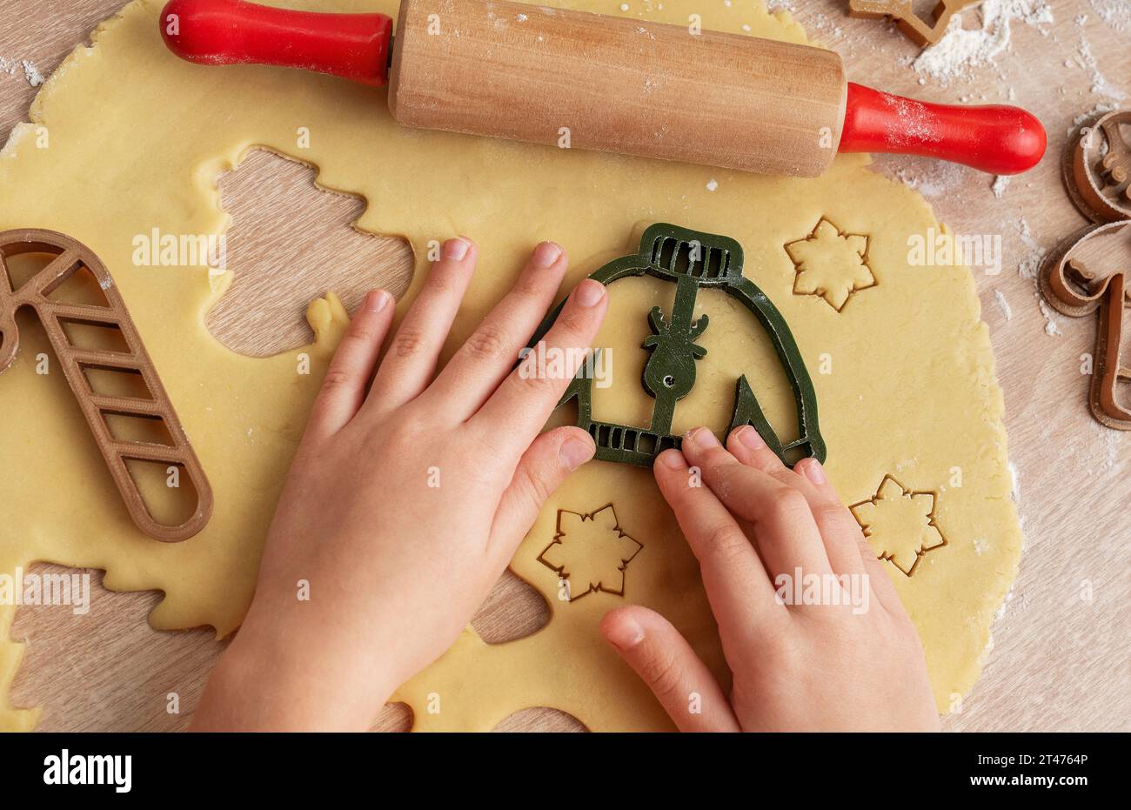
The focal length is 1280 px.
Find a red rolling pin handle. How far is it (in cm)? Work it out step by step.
Pixel: (942, 130)
Edges: (845, 117), (1044, 146)
Apparent size = sqrt((1044 - 845)^2 + (146 - 117)^2) = 201 px
Real size: about 6.2 cm
Depth = focal length * real size / apparent size = 1280 * 6.2 / 201 = 39.5 cm
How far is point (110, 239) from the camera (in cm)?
38.8
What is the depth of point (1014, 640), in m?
0.407
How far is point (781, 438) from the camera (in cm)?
39.8
